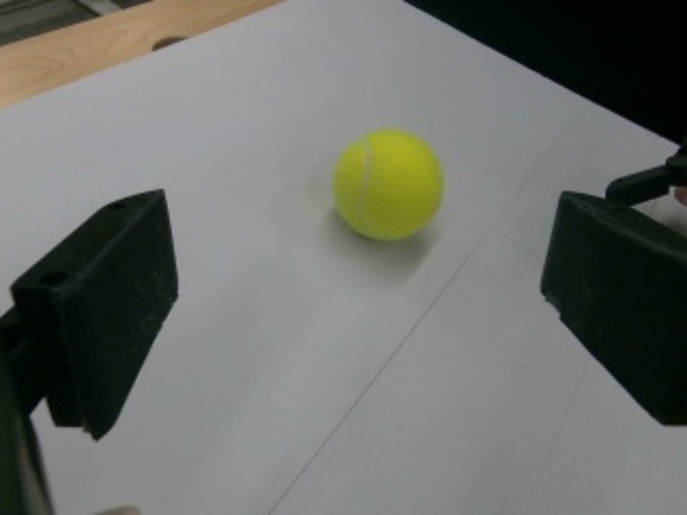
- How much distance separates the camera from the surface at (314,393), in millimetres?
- 232 millimetres.
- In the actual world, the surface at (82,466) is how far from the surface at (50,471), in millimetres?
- 12 millimetres.
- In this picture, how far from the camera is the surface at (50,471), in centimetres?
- 18.7 centimetres.
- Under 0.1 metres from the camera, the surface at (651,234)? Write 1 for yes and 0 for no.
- 1
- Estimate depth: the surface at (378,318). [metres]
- 0.267 metres.
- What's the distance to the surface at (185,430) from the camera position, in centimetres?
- 20.9 centimetres.
